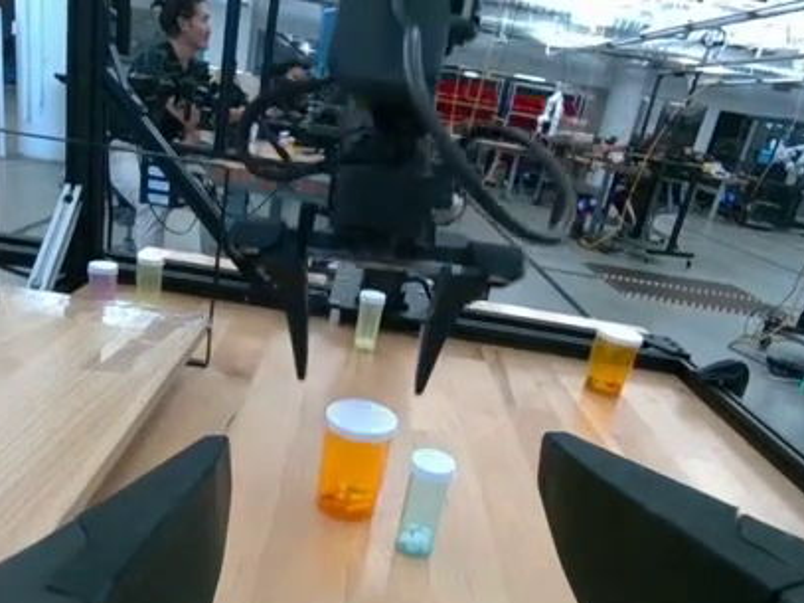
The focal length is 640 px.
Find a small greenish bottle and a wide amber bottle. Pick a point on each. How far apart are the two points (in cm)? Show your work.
Small greenish bottle: at (427, 503), depth: about 37.3 cm
Wide amber bottle: at (356, 471), depth: about 39.8 cm
Gap in the image plane: about 4.3 cm
Depth gap = 39.8 - 37.3 = 2.5 cm
Distance = sqrt(gap in the image plane^2 + depth gap^2) = sqrt(4.3^2 + 2.5^2) = 5.0 cm
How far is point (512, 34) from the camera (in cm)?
423.6
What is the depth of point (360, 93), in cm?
32.9
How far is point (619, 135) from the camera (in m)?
4.455
